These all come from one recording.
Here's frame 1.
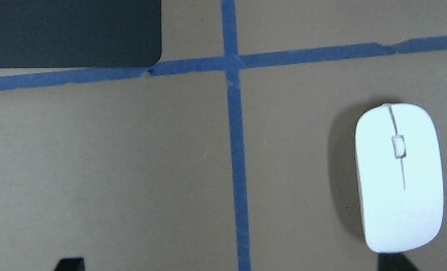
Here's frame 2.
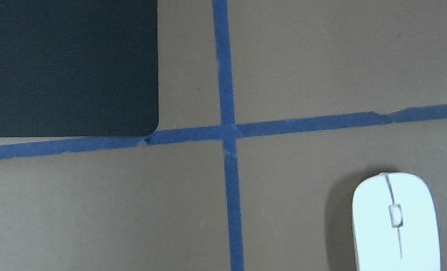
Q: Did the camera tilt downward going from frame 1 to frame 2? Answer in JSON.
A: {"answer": "no"}
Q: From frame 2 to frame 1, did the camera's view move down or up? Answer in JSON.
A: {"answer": "down"}
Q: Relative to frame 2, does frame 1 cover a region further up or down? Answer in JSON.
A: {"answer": "down"}
